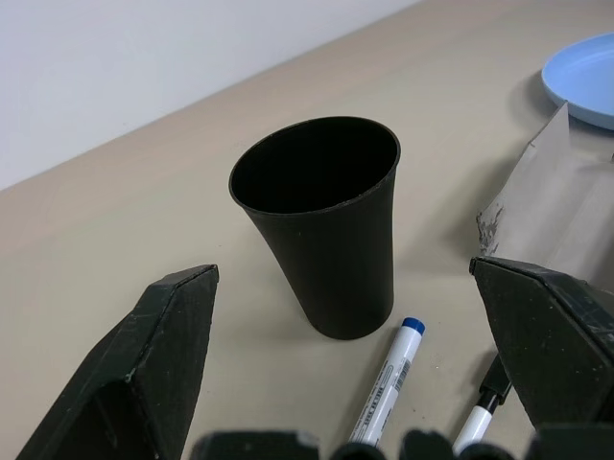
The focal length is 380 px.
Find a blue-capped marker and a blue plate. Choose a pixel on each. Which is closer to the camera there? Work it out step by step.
Blue-capped marker: at (385, 393), depth ≈ 18.4 cm
Blue plate: at (578, 74), depth ≈ 36.3 cm
Compare the depths: 18.4 < 36.3
Closer: blue-capped marker
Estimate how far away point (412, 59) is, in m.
0.477
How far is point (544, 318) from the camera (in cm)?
7.3
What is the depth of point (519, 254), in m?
0.221
